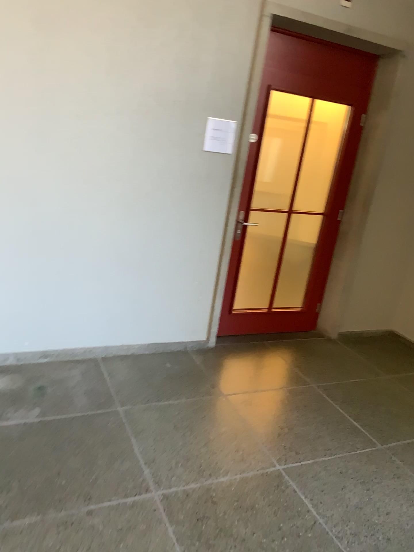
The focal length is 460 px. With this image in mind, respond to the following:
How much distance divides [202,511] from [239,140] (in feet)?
7.52

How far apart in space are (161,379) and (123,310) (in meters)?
0.56

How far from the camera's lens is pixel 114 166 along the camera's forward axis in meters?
2.90

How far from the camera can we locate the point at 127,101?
280 cm

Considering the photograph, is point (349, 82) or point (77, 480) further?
point (349, 82)

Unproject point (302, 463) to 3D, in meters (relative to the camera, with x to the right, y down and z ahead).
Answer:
(0.51, 1.04, 2.46)

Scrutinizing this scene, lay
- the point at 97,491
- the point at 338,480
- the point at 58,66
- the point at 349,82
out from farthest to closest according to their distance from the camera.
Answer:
the point at 349,82, the point at 58,66, the point at 338,480, the point at 97,491

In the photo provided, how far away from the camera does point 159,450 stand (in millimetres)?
2404

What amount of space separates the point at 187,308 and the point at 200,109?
1.43m

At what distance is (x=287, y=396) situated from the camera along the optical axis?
10.2 ft

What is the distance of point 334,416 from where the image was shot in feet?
9.66

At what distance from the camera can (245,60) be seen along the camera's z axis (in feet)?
9.92

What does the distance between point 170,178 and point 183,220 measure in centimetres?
31

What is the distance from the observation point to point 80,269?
303cm

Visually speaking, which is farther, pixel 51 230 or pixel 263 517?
pixel 51 230

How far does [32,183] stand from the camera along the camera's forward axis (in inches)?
107

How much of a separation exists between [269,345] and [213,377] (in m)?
0.82

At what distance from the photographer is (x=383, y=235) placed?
403 centimetres

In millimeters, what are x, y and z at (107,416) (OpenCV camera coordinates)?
(-562, 836, 2617)

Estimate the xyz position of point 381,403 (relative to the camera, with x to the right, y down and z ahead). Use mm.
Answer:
(1216, 924, 3174)

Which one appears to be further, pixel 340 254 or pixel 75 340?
pixel 340 254

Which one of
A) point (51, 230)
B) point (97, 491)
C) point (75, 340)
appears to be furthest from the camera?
point (75, 340)

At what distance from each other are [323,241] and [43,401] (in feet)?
8.48
